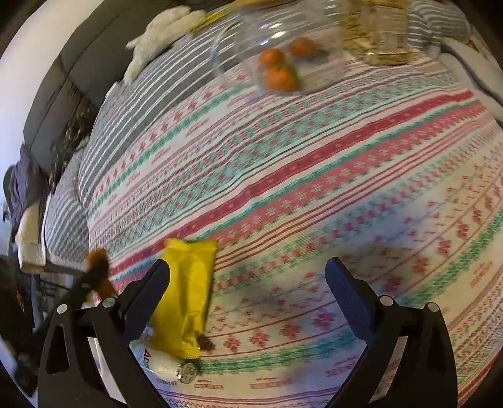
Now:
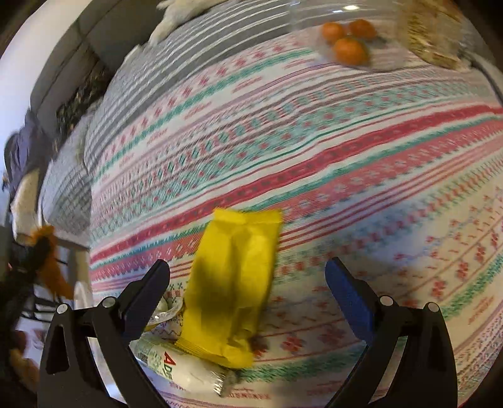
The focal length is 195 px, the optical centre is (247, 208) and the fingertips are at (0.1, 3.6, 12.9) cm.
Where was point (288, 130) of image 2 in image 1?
[223, 171]
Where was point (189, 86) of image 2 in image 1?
[154, 131]
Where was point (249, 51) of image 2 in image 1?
[200, 92]
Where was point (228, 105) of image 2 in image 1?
[182, 149]
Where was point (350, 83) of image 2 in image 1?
[279, 114]
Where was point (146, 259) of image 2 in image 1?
[132, 281]
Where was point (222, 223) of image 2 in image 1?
[173, 252]
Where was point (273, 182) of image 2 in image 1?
[210, 217]
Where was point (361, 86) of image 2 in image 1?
[289, 115]
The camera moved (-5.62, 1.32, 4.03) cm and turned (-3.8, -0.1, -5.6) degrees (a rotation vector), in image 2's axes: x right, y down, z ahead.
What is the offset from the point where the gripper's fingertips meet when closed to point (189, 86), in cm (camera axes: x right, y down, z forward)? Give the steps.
Match in image 1: (154, 131)
Lens distortion: too large to triangulate
Depth ≈ 22.9 cm
Right of the camera ≈ -8.3 cm
Down from the camera ≈ -17.5 cm
Offset = (right, down, depth) - fingertips = (-8.3, -17.5, 22.9) - (0.1, 3.6, 12.9) = (-8.4, -21.1, 10.0) cm
Between the fingers? no
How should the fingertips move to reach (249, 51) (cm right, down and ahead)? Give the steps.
Match in image 1: (200, 92)
Lens distortion: too large to triangulate
Depth ≈ 20.5 cm
Right of the camera ≈ 0.3 cm
Down from the camera ≈ -21.8 cm
Offset = (right, down, depth) - fingertips = (0.3, -21.8, 20.5) - (0.1, 3.6, 12.9) = (0.2, -25.4, 7.6) cm
Between the fingers? no
